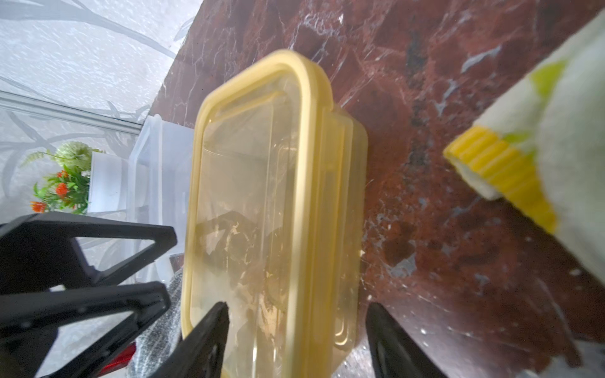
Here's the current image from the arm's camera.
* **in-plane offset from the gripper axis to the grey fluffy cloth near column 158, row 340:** 14.6 cm to the left, 14.6 cm down
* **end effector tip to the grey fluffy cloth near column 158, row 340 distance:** 21.9 cm
